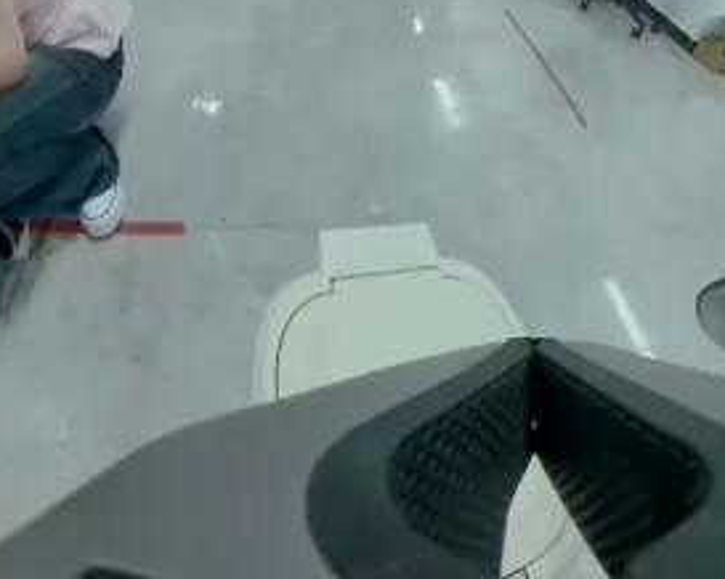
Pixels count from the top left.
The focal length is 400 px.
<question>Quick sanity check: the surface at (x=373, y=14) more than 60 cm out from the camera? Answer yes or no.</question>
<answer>Yes.</answer>
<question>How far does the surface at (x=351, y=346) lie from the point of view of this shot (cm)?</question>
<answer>31.9</answer>
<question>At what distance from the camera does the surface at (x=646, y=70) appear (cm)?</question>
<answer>136.4</answer>
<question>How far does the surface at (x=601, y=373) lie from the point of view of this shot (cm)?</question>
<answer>8.6</answer>
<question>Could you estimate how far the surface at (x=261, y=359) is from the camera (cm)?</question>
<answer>31.7</answer>
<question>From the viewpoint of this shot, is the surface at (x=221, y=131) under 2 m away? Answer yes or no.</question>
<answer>Yes.</answer>
